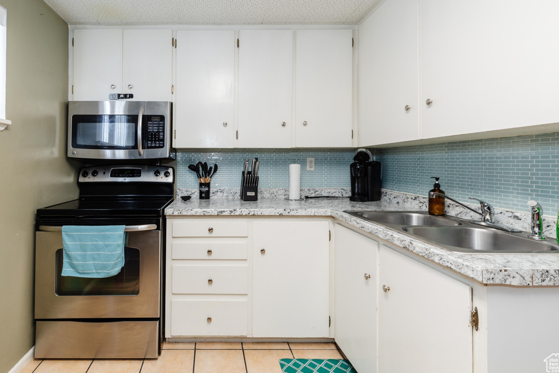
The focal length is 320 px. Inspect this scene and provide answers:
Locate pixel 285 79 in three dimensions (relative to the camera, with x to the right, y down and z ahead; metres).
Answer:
(0.04, -0.75, 2.21)

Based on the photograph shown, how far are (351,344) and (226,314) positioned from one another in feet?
2.49

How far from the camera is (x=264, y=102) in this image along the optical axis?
2216 mm

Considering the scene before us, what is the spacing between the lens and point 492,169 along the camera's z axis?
149 centimetres

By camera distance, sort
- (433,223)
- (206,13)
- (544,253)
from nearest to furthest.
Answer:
(544,253) < (433,223) < (206,13)

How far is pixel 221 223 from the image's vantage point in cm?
193

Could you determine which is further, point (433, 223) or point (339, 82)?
point (339, 82)

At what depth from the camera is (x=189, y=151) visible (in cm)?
249

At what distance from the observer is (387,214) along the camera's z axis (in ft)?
5.97

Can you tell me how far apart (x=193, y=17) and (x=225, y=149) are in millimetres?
926

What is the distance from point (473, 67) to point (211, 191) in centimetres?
188

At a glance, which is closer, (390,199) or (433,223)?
(433,223)

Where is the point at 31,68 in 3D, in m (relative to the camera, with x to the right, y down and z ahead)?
(-1.38, -0.66, 1.77)

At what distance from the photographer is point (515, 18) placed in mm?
1006

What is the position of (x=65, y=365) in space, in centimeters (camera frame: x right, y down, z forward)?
(-119, 100, 177)

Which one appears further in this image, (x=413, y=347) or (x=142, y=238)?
(x=142, y=238)

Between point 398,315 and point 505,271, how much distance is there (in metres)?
0.51

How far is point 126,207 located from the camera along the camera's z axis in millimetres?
1856

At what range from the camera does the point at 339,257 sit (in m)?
1.85

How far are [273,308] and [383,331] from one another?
785mm

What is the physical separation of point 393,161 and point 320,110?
67cm

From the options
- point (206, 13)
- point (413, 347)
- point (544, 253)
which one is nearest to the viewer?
point (544, 253)

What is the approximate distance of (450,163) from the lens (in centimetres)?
176
